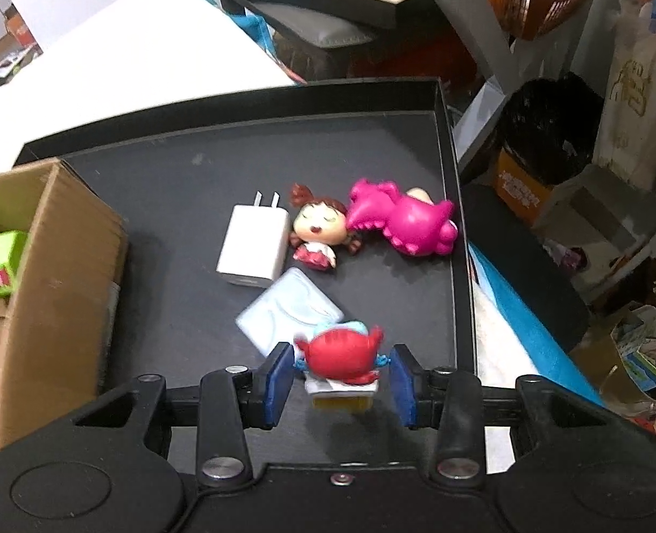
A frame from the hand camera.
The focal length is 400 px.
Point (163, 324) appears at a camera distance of 25.2cm.
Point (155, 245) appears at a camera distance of 27.7cm.
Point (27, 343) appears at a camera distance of 15.8cm.
